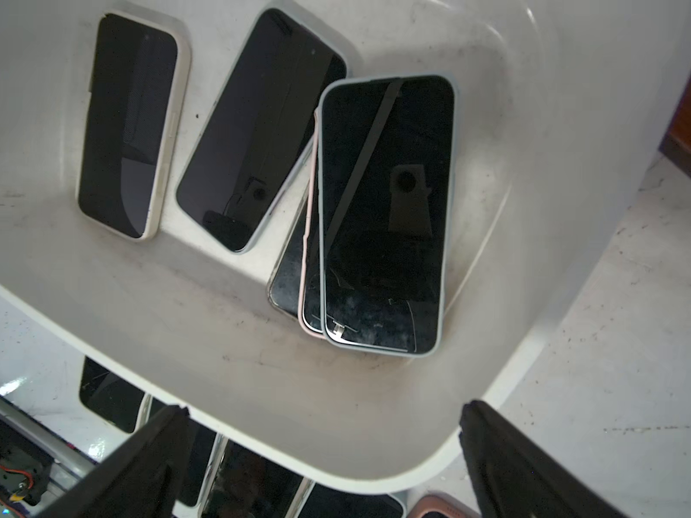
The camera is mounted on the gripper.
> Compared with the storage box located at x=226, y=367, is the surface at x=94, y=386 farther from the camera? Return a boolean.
true
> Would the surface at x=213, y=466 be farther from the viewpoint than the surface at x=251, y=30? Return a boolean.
true
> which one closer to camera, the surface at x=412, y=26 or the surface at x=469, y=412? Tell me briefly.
The surface at x=469, y=412, it seems.
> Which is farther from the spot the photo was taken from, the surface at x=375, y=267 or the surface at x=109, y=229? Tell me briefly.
It would be the surface at x=109, y=229.
